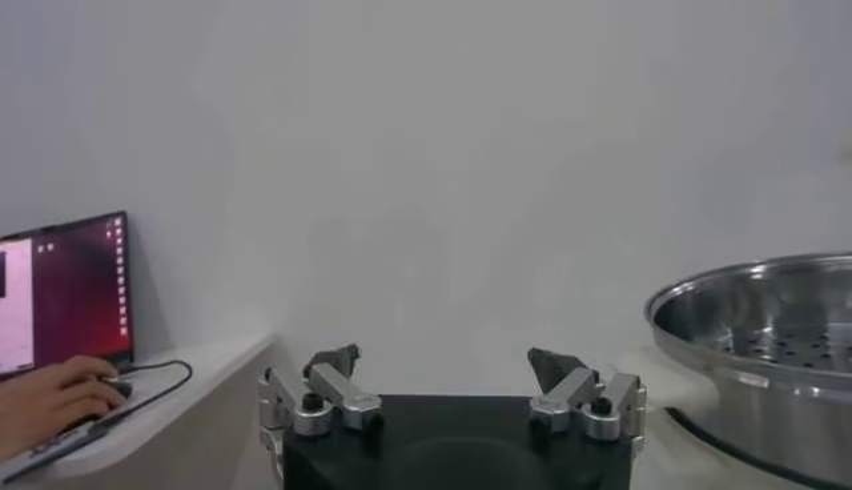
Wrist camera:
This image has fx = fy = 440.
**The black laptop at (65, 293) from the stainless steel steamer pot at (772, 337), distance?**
98.9 centimetres

